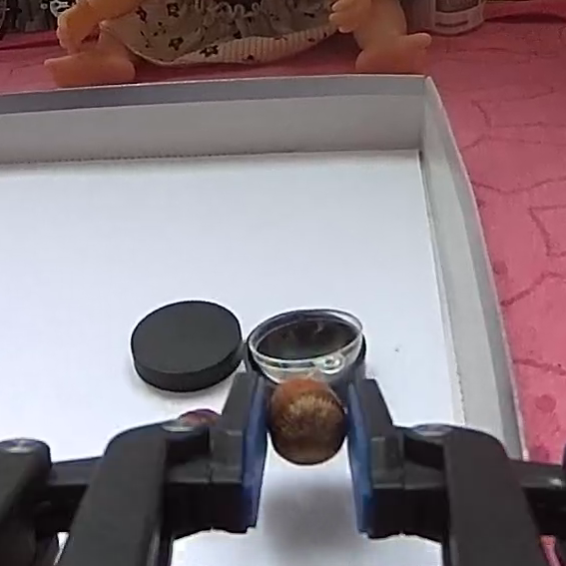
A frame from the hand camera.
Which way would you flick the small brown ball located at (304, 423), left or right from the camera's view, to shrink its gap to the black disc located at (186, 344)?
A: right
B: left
B
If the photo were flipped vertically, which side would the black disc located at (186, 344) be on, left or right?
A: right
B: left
B
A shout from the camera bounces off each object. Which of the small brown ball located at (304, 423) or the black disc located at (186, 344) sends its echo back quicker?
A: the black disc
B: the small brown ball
B
